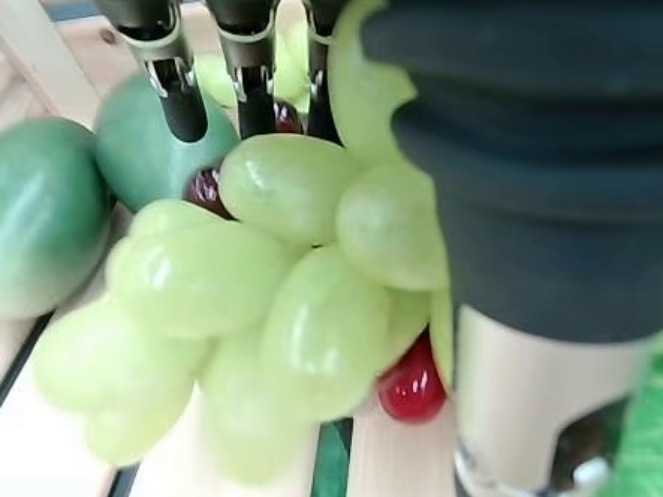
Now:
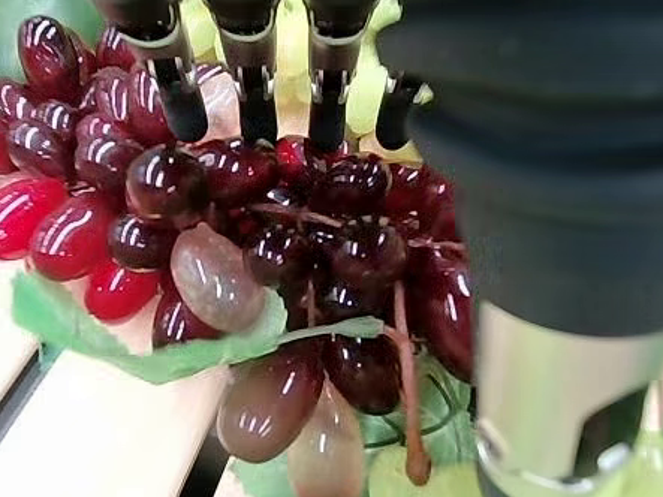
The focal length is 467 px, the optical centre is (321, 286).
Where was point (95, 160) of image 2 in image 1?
moved
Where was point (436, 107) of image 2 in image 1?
on the gripper
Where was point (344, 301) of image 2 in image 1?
moved
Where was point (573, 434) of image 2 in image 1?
on the gripper
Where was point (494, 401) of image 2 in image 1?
on the gripper
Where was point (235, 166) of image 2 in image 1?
moved
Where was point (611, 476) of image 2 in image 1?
on the gripper
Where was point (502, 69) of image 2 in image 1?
on the gripper
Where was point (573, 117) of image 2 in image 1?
on the gripper
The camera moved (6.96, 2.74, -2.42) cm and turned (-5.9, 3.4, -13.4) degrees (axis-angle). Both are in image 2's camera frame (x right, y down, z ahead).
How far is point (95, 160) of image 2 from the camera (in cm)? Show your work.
Match in image 1: it moved, so can't triangulate
Estimated depth ≈ 14.2 cm
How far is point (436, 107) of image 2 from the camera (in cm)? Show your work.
Match in image 1: it moves with the camera, so can't triangulate
Estimated depth ≈ 5.7 cm
